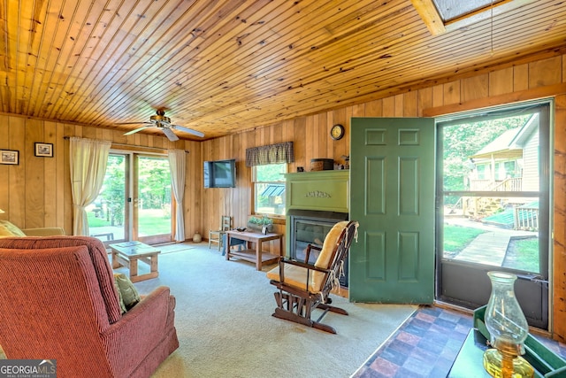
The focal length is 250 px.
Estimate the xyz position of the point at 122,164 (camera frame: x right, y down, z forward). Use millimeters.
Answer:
(-3352, -517, 5309)

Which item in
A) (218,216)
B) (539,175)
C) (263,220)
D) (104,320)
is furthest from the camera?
(218,216)

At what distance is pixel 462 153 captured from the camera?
2.84 meters

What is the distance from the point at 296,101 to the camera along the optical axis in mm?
3562

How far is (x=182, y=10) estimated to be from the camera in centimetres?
170

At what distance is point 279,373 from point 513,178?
2.82 m

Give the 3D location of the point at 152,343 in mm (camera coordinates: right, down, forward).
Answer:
(-880, 1044, 1715)

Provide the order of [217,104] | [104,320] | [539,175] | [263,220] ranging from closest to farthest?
[104,320], [539,175], [217,104], [263,220]

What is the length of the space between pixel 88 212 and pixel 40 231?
1.17 metres

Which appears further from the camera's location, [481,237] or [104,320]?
[481,237]

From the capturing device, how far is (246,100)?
355 cm

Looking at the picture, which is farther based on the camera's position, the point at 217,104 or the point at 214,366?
the point at 217,104

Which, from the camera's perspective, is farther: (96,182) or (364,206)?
(96,182)

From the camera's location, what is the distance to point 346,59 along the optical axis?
2404mm

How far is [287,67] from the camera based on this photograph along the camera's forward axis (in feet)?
8.50

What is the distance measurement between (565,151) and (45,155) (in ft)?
22.5

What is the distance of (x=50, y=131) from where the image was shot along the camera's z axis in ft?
14.5

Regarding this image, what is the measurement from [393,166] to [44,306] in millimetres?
3044

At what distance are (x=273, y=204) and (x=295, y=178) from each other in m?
0.99

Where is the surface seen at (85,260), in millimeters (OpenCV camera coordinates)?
(-939, 340, 1208)

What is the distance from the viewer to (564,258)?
220 centimetres

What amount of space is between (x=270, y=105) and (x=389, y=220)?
7.54ft

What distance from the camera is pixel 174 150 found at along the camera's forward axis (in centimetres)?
586
